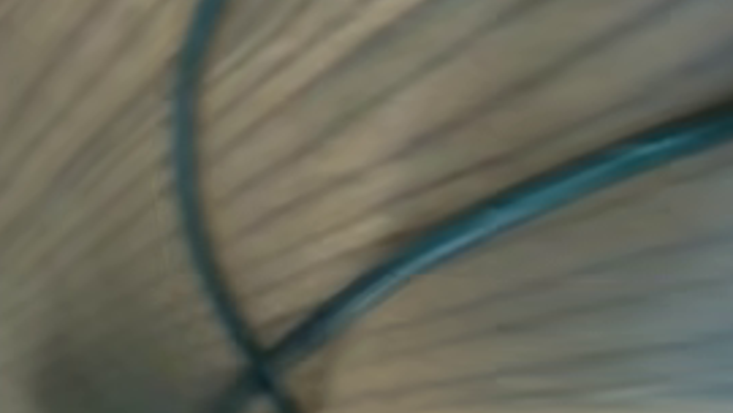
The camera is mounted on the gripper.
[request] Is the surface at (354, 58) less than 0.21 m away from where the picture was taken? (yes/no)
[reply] yes
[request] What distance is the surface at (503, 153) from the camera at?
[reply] 0.150 m
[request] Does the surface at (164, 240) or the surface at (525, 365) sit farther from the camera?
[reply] the surface at (164, 240)
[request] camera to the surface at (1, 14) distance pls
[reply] 0.217 m
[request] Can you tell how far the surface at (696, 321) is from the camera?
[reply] 0.141 m
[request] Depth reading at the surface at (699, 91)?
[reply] 0.128 m
